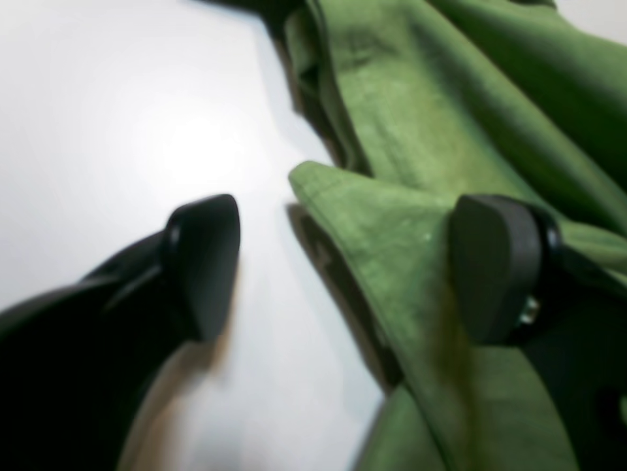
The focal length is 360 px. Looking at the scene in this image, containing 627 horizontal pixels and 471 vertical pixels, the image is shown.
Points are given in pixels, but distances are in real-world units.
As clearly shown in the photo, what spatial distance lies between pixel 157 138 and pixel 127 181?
1.9 centimetres

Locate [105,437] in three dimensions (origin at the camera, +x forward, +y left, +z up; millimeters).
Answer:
(69, 38, -37)

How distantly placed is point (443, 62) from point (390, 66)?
0.79 inches

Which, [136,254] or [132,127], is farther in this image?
[132,127]

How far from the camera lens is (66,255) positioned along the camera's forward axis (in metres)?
0.124

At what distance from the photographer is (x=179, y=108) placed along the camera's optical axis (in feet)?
0.466

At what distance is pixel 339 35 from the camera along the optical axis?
0.117 metres

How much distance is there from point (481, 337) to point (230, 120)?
0.121 metres

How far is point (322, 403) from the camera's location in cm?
13.2

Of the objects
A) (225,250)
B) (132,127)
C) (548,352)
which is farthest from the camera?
(132,127)

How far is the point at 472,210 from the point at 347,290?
0.226 ft

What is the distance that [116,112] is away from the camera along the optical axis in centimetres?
13.6

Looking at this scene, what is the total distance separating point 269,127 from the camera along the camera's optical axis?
0.493 feet

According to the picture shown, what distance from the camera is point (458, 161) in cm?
12.4

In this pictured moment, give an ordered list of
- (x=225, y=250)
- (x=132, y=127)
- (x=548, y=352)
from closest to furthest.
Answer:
(x=548, y=352)
(x=225, y=250)
(x=132, y=127)

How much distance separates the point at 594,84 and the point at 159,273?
0.151 meters

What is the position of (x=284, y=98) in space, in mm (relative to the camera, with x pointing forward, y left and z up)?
(154, 12, 58)

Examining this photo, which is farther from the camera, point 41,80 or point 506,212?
point 41,80

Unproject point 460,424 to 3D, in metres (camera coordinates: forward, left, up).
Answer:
(0.105, -0.046, -0.059)

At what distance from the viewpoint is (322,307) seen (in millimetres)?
140

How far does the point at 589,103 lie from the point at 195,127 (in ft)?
0.485

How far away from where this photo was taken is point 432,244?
104 mm
